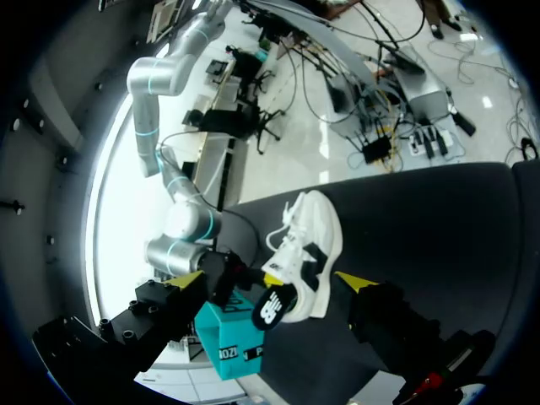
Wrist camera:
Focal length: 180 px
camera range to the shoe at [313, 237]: 34 centimeters
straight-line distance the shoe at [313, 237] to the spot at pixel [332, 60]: 208 centimeters
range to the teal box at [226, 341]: 41 centimeters
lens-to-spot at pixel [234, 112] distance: 180 centimeters
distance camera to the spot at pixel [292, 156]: 181 centimeters
